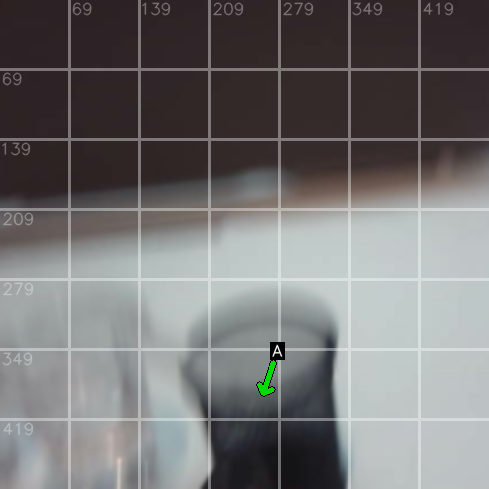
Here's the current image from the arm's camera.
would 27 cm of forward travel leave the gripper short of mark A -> Nope.
